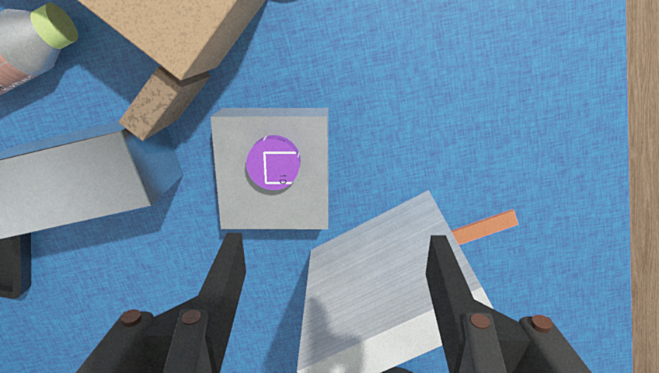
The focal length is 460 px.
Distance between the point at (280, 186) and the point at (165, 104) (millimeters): 102
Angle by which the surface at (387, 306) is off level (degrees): 90
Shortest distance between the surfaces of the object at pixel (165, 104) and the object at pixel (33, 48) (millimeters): 70
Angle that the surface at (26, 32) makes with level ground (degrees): 30
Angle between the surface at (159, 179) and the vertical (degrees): 0
